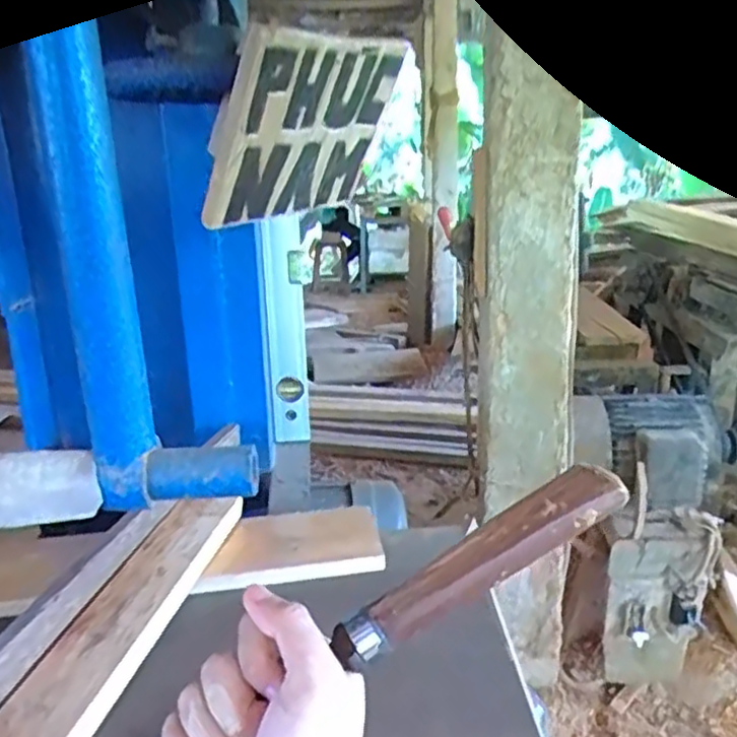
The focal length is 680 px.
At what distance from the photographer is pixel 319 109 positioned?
50.9cm

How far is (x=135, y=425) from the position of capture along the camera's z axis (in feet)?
1.124

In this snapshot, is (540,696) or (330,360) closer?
(540,696)

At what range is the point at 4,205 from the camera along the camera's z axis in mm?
743

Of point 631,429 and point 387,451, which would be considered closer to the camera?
point 631,429

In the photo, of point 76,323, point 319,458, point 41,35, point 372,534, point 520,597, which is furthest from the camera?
point 319,458

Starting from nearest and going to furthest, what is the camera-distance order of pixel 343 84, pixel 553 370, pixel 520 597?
pixel 343 84 < pixel 553 370 < pixel 520 597

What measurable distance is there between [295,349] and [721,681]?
1.160 m

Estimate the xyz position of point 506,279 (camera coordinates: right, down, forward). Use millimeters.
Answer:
(213, -138, 1058)

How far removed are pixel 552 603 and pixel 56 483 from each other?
106.4 centimetres

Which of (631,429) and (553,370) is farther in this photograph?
(631,429)

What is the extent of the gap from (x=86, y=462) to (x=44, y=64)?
0.187m

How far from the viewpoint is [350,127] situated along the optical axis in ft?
1.806

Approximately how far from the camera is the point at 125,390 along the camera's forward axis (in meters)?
0.335

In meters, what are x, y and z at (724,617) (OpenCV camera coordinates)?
(0.770, 0.540, 1.478)

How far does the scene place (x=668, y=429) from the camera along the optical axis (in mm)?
1255

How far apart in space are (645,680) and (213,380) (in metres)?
1.122

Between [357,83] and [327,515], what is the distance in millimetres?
417

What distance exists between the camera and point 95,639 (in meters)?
0.530

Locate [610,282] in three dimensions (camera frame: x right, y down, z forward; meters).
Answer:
(0.603, -0.214, 1.701)

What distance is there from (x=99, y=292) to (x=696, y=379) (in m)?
1.429

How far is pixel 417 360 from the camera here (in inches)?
107.33

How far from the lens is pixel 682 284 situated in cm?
159.4
